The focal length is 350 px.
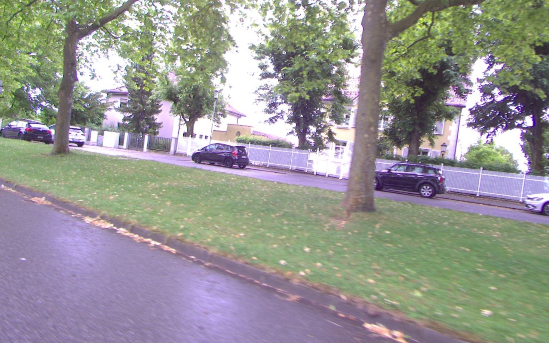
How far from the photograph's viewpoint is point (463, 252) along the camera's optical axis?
5.91 m

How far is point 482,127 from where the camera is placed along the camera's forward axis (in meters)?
23.0

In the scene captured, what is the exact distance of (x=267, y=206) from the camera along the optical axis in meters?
8.56

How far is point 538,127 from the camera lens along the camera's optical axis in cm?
2007

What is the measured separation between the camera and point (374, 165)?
796cm

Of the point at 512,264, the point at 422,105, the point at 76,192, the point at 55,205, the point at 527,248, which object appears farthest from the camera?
the point at 422,105

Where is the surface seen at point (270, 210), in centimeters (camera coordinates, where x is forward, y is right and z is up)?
(819, -7, -86)

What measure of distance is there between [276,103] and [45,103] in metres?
26.7

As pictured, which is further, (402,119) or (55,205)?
(402,119)

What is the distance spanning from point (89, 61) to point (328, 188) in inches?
656

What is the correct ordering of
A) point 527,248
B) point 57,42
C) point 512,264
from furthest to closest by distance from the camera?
point 57,42 → point 527,248 → point 512,264

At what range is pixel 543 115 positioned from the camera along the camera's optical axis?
2023 cm

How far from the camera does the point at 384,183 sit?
17.5 m

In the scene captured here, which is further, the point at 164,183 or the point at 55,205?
the point at 164,183

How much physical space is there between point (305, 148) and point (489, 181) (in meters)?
12.2

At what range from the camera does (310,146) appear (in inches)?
1057

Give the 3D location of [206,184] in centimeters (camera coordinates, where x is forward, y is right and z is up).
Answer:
(1147, -218, -42)

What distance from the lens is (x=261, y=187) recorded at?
12141 mm

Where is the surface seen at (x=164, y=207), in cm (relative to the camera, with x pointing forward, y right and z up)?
(798, -242, -77)

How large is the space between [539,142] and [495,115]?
3141mm

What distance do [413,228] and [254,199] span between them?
410 centimetres

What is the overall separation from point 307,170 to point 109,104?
95.7 feet

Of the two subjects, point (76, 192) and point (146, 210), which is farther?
point (76, 192)
